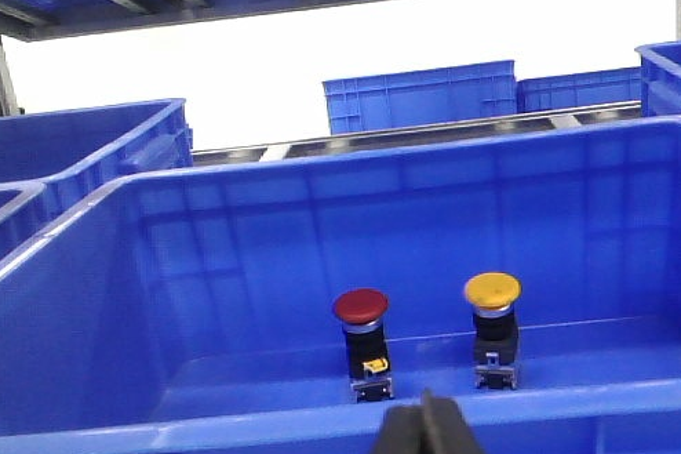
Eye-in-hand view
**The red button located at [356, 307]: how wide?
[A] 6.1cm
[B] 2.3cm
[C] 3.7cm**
[C] 3.7cm

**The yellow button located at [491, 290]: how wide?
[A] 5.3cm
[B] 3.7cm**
[B] 3.7cm

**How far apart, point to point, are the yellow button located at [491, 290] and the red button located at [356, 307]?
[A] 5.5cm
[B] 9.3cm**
[B] 9.3cm

